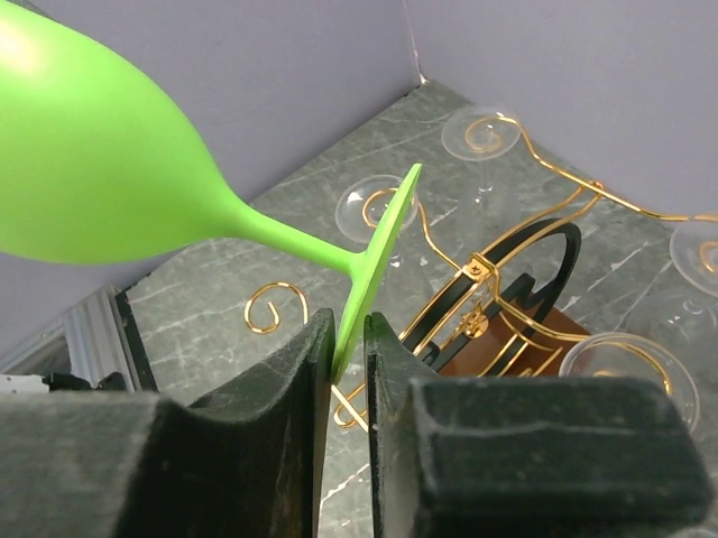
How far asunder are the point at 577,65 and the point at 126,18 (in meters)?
0.581

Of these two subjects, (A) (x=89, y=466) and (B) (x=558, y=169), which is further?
(B) (x=558, y=169)

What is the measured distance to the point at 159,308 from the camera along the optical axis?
747 millimetres

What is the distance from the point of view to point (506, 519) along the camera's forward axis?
0.030m

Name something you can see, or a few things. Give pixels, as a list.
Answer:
- wine glass rack [482, 342]
- green wine glass [102, 168]

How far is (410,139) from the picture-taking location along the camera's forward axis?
0.789 m

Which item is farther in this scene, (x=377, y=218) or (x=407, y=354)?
(x=377, y=218)

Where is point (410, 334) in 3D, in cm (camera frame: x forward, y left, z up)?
(29.3, -2.8, -4.6)

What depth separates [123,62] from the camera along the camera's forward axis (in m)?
0.146

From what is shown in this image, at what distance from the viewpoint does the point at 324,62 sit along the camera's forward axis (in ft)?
2.490

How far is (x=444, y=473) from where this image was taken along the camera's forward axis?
3.5 centimetres

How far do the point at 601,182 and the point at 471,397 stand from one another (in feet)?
2.283

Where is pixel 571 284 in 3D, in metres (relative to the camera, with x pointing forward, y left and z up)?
(0.571, -0.265, -0.024)

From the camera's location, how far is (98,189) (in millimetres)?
134

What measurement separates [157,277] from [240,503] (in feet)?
2.715

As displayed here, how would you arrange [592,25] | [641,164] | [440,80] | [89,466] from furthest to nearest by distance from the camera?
1. [440,80]
2. [641,164]
3. [592,25]
4. [89,466]

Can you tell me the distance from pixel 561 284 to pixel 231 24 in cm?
57.8

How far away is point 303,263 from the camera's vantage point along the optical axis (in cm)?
71.0
